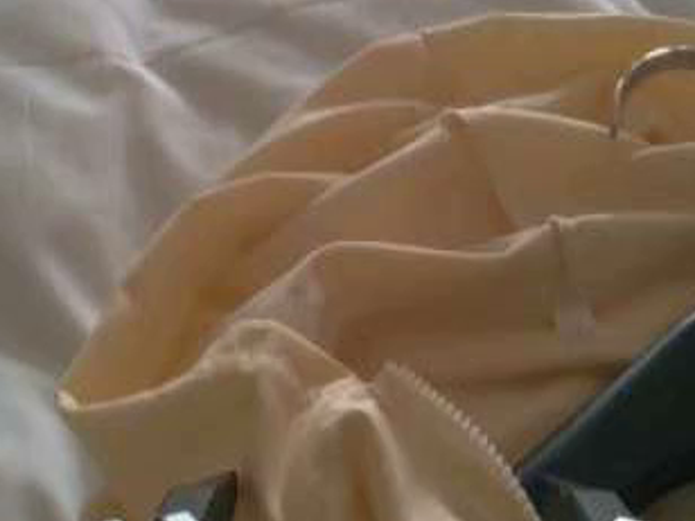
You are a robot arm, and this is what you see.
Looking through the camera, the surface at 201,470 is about 22 cm away.
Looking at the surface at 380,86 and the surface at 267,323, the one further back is the surface at 380,86.
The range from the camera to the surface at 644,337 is 26 cm.
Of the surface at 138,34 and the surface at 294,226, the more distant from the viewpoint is the surface at 138,34.
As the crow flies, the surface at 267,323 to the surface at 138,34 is 26 cm.
